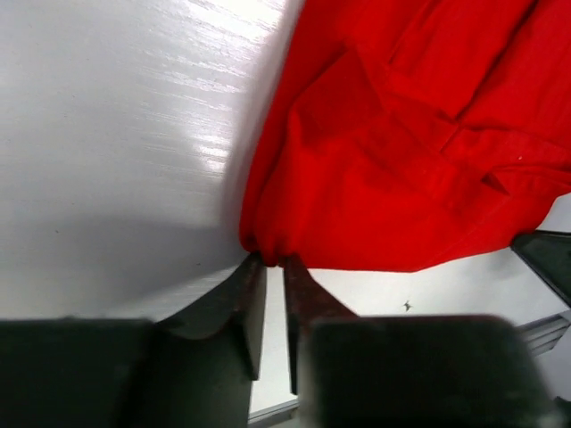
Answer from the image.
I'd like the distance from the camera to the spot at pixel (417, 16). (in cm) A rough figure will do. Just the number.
13

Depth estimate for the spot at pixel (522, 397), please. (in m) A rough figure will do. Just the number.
0.03

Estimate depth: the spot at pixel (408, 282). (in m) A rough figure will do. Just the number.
0.24

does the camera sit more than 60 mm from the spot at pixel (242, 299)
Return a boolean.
True

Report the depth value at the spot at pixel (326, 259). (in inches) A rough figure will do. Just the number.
7

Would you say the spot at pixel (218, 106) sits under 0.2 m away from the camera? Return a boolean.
True

